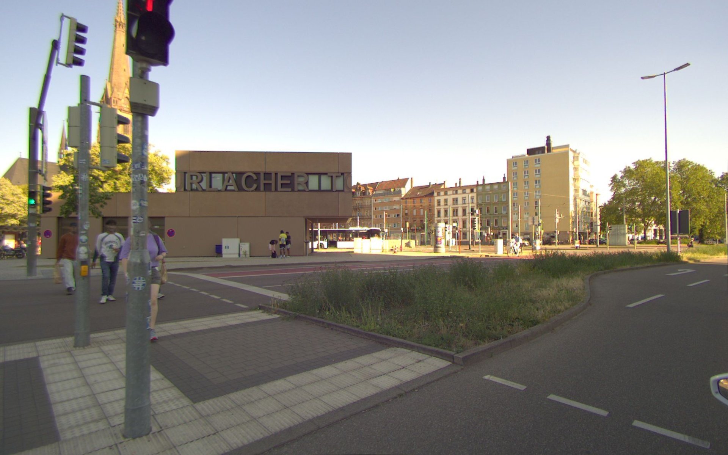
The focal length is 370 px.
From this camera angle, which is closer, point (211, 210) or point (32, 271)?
point (32, 271)

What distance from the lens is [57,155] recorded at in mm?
66942

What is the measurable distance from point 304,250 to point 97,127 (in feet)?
81.0

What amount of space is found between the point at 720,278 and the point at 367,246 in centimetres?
2695

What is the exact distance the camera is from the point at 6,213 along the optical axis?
7857cm

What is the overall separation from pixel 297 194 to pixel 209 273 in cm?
1501

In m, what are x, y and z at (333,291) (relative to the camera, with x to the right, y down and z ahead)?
(-0.63, 1.10, 7.01)

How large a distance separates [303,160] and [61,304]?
21309mm

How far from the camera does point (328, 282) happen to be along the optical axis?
708 centimetres

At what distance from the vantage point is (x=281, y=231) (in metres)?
25.0

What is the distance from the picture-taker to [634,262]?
59.2ft

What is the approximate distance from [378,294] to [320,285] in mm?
1158

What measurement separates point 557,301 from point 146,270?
717cm

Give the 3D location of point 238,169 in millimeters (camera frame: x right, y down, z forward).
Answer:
(-9523, -4320, 27685)

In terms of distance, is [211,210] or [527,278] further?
[211,210]

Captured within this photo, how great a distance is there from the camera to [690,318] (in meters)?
6.78

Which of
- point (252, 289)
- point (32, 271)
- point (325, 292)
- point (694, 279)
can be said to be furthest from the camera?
point (32, 271)

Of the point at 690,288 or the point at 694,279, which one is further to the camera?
the point at 694,279

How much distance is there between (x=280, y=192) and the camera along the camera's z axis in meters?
27.7

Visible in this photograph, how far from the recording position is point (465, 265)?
33.6 ft

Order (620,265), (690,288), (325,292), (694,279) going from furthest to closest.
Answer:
(620,265) > (694,279) > (690,288) > (325,292)

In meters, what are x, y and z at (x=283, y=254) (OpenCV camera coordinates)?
(-5.62, 1.55, 25.04)

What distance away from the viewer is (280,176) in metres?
27.9
